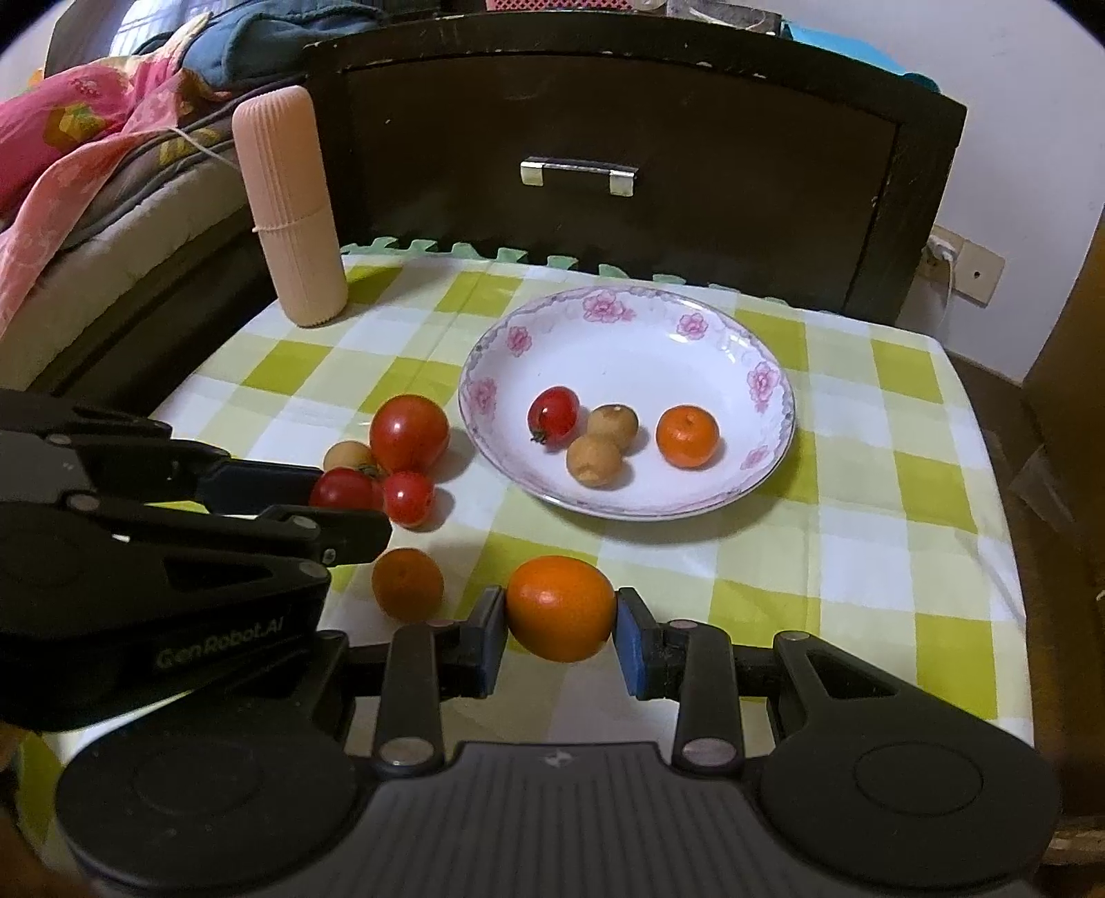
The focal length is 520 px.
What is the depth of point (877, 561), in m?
0.231
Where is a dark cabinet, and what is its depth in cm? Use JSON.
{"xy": [621, 131], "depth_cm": 31.8}
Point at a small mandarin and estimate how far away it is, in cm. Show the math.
Position in the image: (687, 435)
Opposite edges: (654, 437), (720, 437)
Span in pixels = 720 - 654 = 66 px
Actual span ≈ 3.5 cm
Distance = focal length × actual span / span in pixels = 520 × 3.5 / 66 = 27.6 cm
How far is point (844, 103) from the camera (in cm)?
23.8
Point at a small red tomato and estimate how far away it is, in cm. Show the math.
Position in the image: (552, 414)
Opposite edges: (539, 442), (572, 390)
Span in pixels = √((572 - 539)² + (442 - 390)²) = 62 px
Actual span ≈ 3.3 cm
Distance = focal length × actual span / span in pixels = 520 × 3.3 / 62 = 27.7 cm
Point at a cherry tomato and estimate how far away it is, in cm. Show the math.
Position in the image: (409, 497)
Opposite edges: (407, 472), (407, 528)
Span in pixels = 528 - 472 = 56 px
Actual span ≈ 2.8 cm
Distance = focal length × actual span / span in pixels = 520 × 2.8 / 56 = 26.0 cm
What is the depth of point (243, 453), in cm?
28.6
